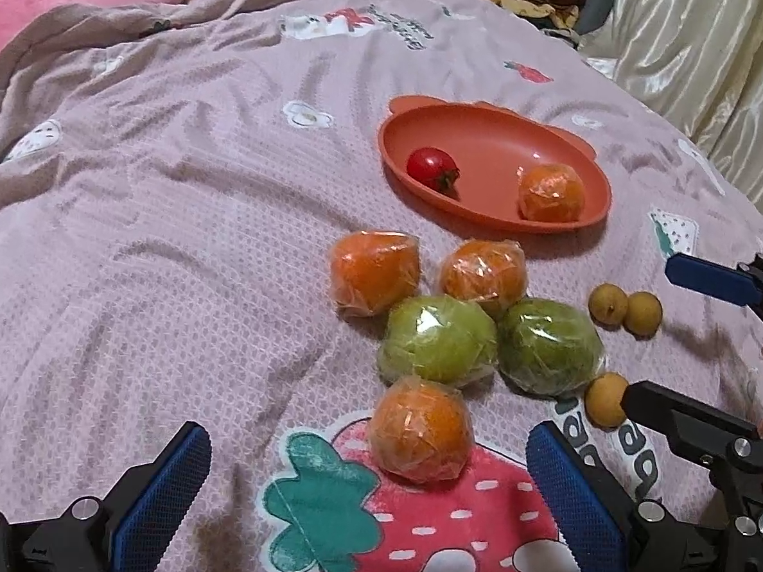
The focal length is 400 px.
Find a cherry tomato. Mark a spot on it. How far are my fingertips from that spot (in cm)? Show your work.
Where the fingertips would meet: at (365, 424), depth ≈ 13.1 cm
Cherry tomato: at (432, 166), depth ≈ 21.5 cm
Forward = object depth - fingertip depth = 21.5 - 13.1 = 8.4 cm
Right of the fingertips ≈ 3.8 cm
Down from the fingertips ≈ -12.5 cm
Straight-line distance = sqrt(forward^2 + right^2 + down^2) = sqrt(8.4^2 + 3.8^2 + (-12.5)^2) = 15.5 cm
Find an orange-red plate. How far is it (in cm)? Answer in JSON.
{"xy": [495, 131], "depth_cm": 26.3}
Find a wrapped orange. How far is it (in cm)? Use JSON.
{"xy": [550, 190], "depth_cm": 19.9}
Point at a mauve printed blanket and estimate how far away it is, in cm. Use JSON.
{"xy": [142, 230], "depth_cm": 18.1}
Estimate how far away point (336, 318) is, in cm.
16.7
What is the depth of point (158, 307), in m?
0.15
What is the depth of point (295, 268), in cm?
17.9
